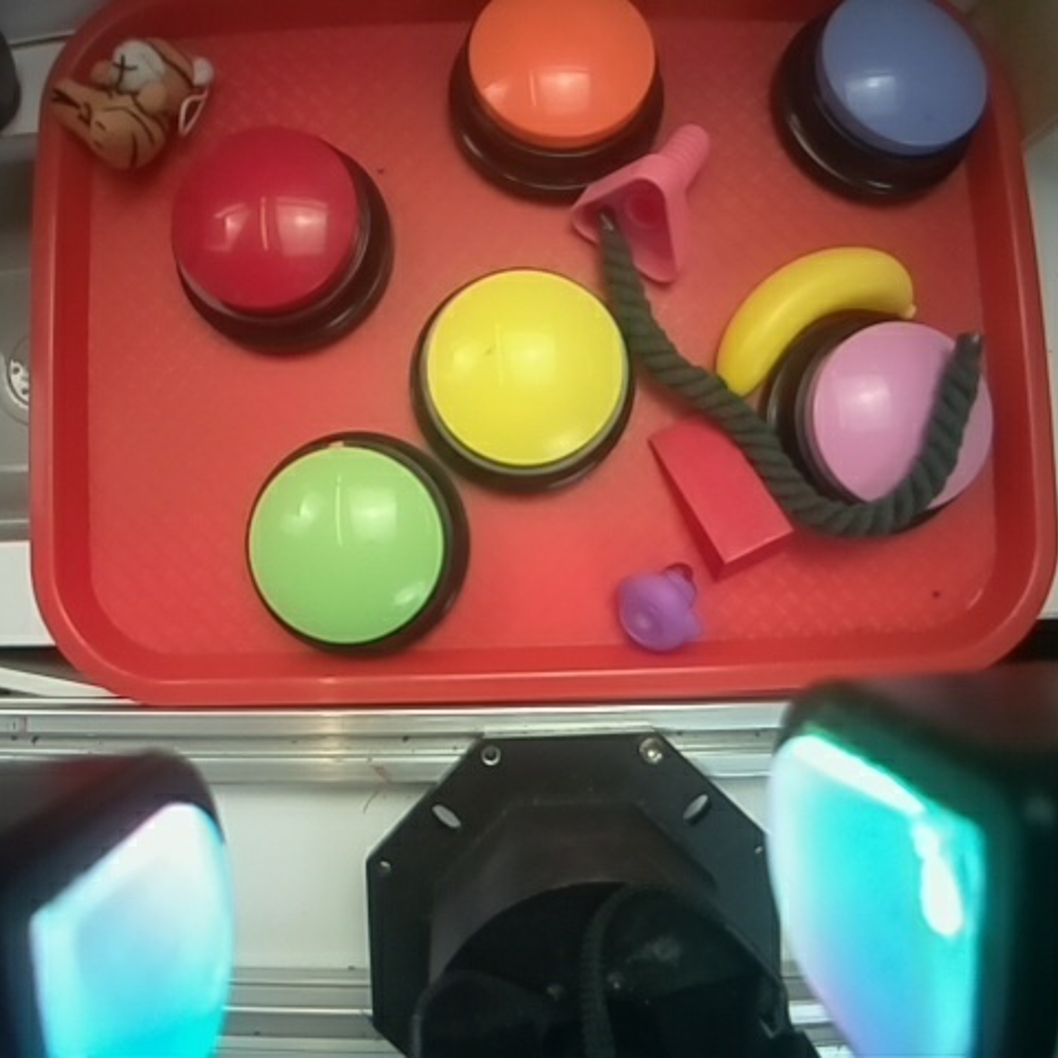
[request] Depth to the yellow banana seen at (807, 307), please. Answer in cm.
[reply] About 27 centimetres from the camera.
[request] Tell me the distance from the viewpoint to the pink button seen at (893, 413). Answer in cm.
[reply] Roughly 26 centimetres.
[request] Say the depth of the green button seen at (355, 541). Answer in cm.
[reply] 26 centimetres or so.
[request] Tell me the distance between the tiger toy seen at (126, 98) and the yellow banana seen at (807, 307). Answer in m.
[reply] About 0.27 metres, straight-line.
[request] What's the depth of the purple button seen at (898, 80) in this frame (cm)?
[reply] About 26 centimetres.
